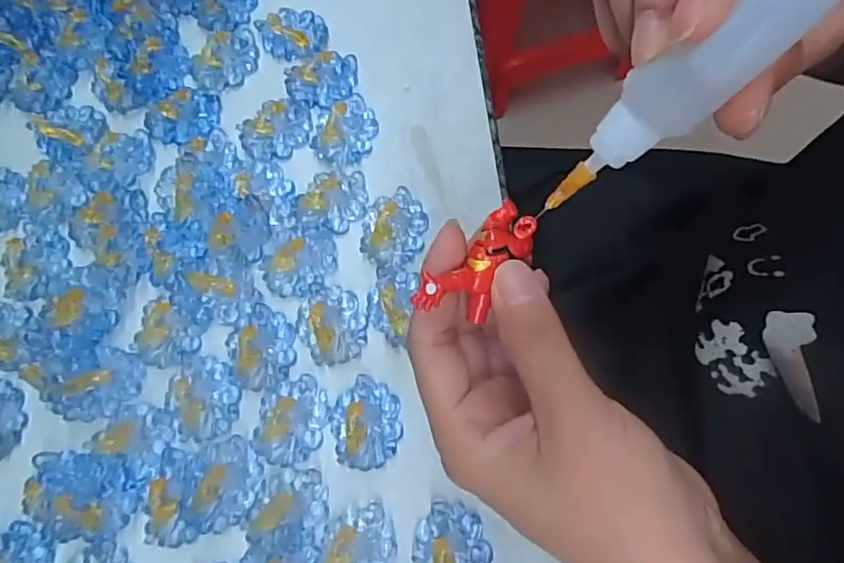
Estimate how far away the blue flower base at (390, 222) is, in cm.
27.5
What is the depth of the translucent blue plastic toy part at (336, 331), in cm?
25.9
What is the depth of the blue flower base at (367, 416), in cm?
24.8
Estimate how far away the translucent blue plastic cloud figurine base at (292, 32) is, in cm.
30.2
